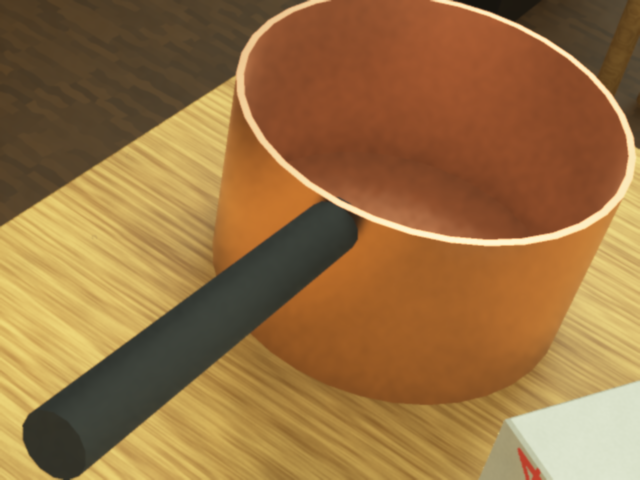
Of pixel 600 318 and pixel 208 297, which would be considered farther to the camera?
pixel 600 318

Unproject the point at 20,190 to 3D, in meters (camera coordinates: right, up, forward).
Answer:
(-0.366, 0.061, 1.608)

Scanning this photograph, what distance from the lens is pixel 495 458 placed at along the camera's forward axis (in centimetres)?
27.7

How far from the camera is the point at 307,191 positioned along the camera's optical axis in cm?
49.5

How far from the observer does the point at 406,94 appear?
25.31 inches

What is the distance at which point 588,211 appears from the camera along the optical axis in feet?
1.93

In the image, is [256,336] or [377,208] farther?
[377,208]

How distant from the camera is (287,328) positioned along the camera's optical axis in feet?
1.78

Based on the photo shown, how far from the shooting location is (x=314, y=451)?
1.716ft

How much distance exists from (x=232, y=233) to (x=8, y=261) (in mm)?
100

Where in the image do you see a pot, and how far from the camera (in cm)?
(400, 153), 66.6 cm

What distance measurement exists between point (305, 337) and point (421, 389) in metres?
0.05

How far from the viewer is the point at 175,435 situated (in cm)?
51.6

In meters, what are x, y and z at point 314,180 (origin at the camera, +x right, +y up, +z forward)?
(-0.003, 0.029, 0.641)

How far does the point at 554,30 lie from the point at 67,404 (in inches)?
73.07

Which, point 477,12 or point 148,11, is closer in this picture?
point 477,12

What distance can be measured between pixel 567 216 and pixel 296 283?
20.2cm

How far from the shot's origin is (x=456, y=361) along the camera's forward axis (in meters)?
0.54
